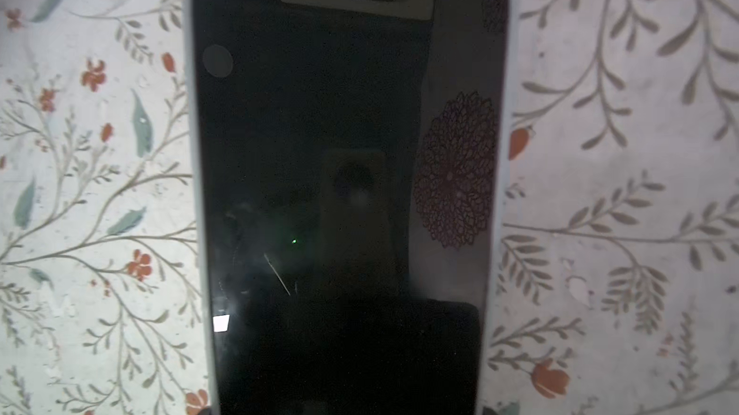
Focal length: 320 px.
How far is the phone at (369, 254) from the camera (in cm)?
7.7
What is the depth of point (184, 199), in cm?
15.2
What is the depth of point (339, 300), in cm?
7.8
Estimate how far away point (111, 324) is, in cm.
16.9
